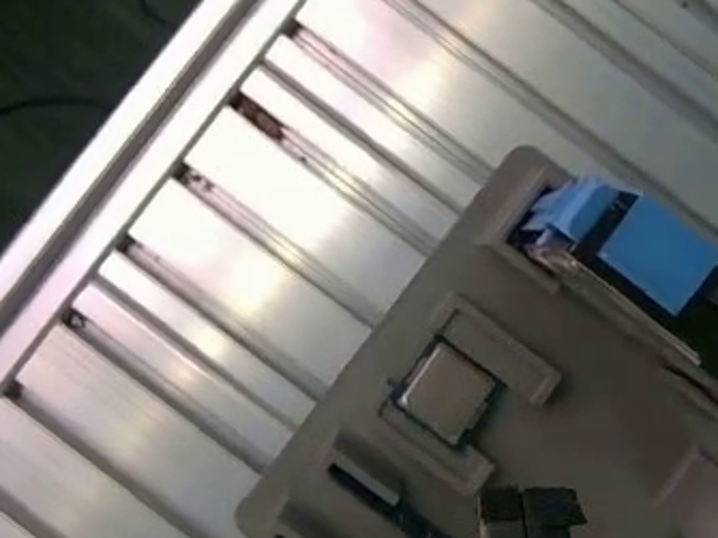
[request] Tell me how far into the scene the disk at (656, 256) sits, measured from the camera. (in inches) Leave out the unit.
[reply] 8.3
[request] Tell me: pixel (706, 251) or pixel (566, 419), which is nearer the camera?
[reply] pixel (706, 251)
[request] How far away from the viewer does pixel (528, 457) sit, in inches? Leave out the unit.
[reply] 14.4
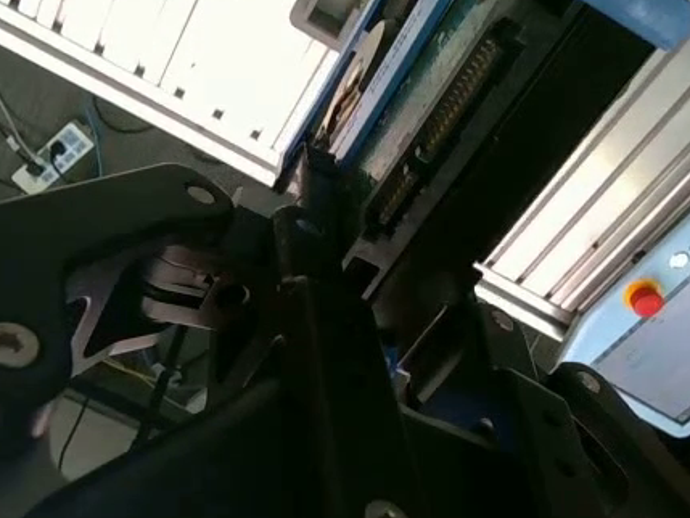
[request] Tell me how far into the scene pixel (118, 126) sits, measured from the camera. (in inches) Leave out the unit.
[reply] 58.2
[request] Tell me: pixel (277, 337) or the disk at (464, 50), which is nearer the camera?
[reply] pixel (277, 337)
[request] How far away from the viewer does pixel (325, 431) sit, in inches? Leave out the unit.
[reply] 2.9
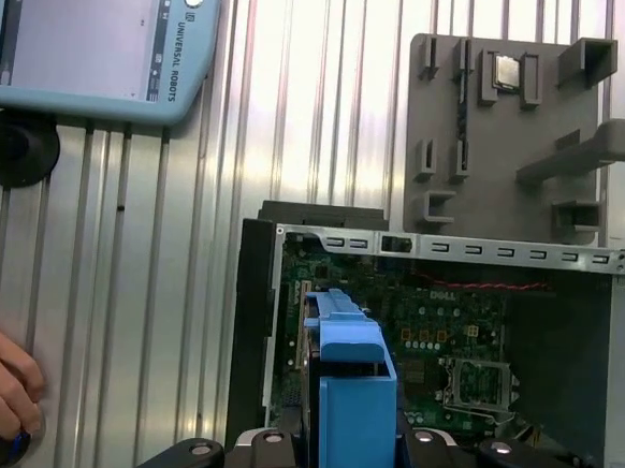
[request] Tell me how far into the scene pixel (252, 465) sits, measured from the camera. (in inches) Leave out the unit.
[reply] 3.9
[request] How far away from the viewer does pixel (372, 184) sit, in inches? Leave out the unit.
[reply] 18.0
